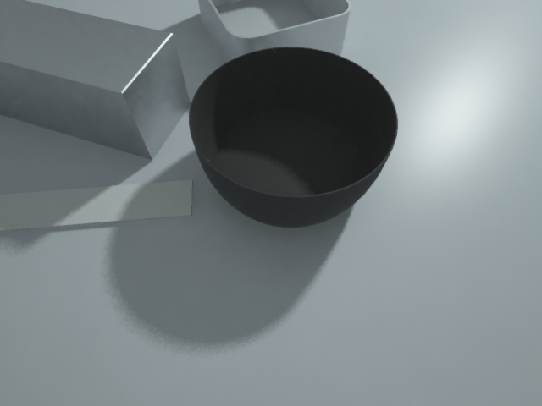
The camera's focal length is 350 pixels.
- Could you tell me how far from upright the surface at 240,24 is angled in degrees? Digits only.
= 90
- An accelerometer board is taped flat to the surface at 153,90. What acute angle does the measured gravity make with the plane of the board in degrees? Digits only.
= 0
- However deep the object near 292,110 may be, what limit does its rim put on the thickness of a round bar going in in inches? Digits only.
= 5
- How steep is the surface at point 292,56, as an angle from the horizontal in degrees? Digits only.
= 89
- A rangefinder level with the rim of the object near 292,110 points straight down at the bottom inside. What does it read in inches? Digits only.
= 2
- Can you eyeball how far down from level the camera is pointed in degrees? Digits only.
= 58
